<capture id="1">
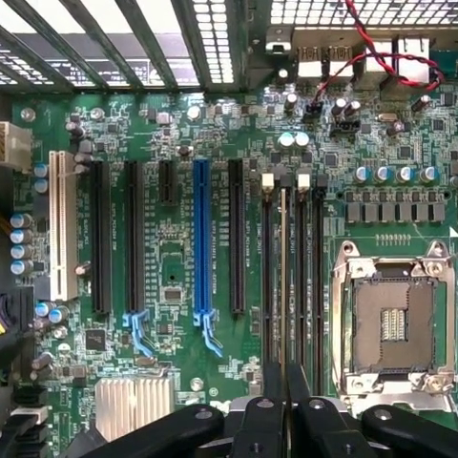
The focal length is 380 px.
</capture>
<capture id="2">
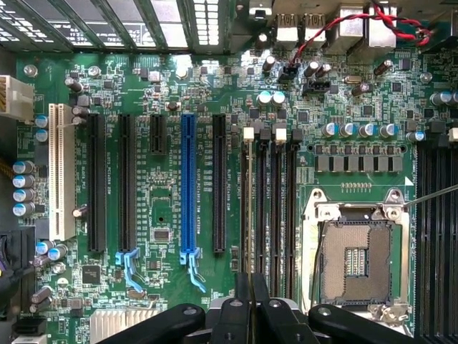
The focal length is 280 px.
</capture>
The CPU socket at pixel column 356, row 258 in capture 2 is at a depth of 19.6 centimeters.
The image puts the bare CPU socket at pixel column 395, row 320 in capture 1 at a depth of 23.0 centimeters.
